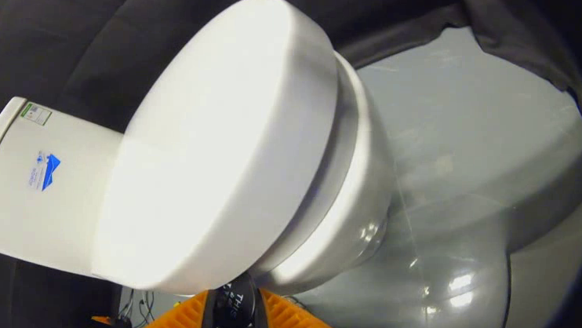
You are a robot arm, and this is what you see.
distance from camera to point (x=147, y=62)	0.55 m.
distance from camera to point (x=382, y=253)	0.40 m.
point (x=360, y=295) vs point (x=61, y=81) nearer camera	Point (x=360, y=295).
